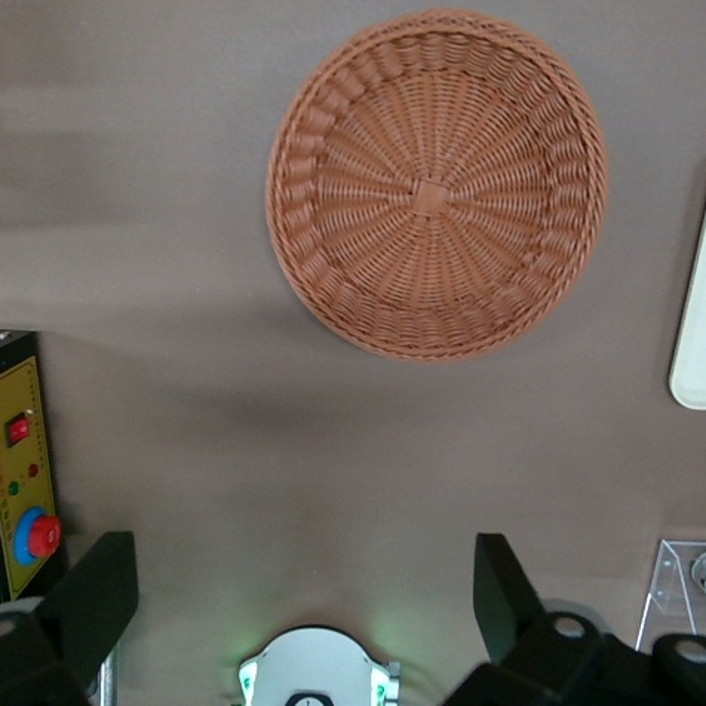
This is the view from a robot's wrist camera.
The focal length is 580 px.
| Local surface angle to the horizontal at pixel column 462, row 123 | 3° |
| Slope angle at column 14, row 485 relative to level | 89° |
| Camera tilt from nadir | 18° |
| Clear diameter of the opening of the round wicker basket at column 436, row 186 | 275 mm |
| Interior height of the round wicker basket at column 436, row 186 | 49 mm |
